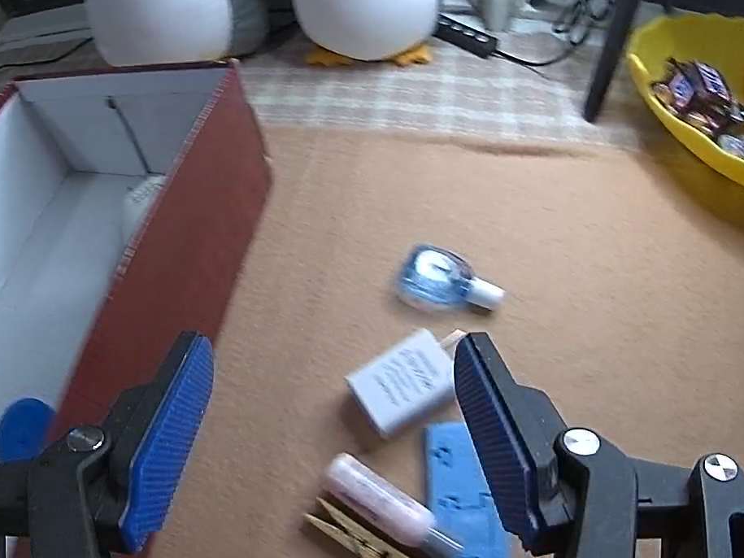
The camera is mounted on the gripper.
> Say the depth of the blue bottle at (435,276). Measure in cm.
roughly 26.9 cm
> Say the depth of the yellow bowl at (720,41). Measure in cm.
roughly 33.6 cm
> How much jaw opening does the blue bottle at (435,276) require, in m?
roughly 0.030 m
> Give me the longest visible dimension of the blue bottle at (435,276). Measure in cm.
roughly 5.8 cm
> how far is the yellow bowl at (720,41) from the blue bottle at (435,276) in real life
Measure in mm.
roughly 359 mm
